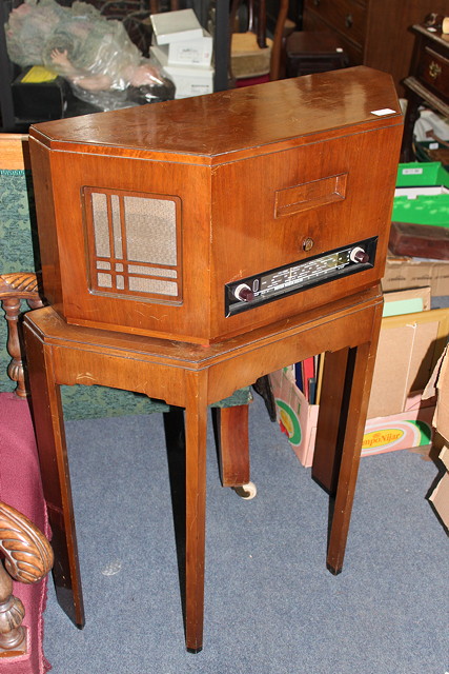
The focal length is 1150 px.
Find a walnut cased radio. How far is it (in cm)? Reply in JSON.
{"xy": [219, 205], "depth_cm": 194.3}
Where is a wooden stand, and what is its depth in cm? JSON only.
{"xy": [195, 395], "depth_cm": 209.6}
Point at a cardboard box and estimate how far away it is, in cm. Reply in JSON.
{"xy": [375, 428], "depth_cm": 303.7}
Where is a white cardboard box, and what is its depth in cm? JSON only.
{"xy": [186, 76], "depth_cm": 411.2}
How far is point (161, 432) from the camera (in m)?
3.180
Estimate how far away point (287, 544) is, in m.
2.769
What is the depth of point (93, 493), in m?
2.930
